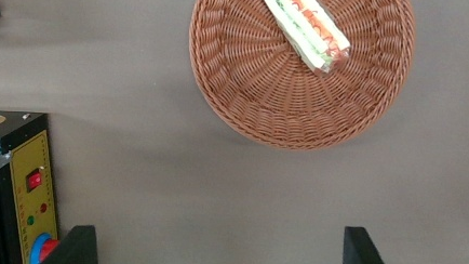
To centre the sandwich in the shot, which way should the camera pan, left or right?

Right.

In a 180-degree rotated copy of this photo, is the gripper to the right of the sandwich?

Yes.

